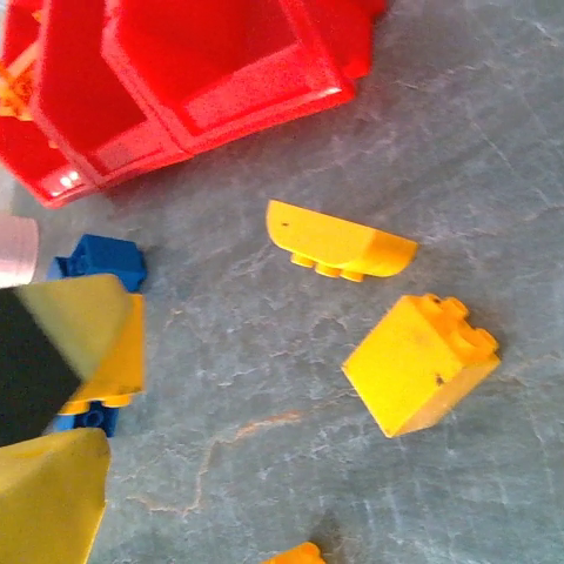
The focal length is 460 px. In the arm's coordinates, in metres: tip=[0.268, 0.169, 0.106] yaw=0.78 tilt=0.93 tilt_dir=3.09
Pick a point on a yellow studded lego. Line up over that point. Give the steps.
Yellow studded lego: pixel (347, 249)
Where the gripper would land: (515, 413)
Error right in the picture ≈ -0.048 m
Error up in the picture ≈ 0.060 m
Picture right, in the arm's axes = (cos(yaw), sin(yaw)) = (cos(0.78), sin(0.78)) = (0.711, 0.703)
Picture up, in the arm's axes = (-sin(yaw), cos(yaw)) = (-0.703, 0.711)
Move = error right × picture right + error up × picture up = -0.048 × (0.711, 0.703) + 0.060 × (-0.703, 0.711) = (-0.076, 0.009) m
Target = tip + move = (0.268, 0.169) + (-0.076, 0.009) = (0.192, 0.178) m
Distance to move = √((-0.076)² + 0.009²) = 0.077 m
Lined up before moving (within 0.02 m)? 0.077 ≥ 0.02, so no
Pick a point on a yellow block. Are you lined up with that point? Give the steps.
Yellow block: pixel (422, 358)
Where the gripper would land: (515, 413)
Error right in the picture ≈ -0.017 m
Error up in the picture ≈ 0.018 m
Picture right, in the arm's axes = (cos(yaw), sin(yaw)) = (cos(0.78), sin(0.78)) = (0.711, 0.703)
Picture up, in the arm's axes = (-sin(yaw), cos(yaw)) = (-0.703, 0.711)
Move = error right × picture right + error up × picture up = -0.017 × (0.711, 0.703) + 0.018 × (-0.703, 0.711) = (-0.025, 0.001) m
Target = tip + move = (0.268, 0.169) + (-0.025, 0.001) = (0.243, 0.170) m
Distance to move = √((-0.025)² + 0.001²) = 0.025 m
Lined up (within 0.02 m)? 0.025 ≥ 0.02, so no
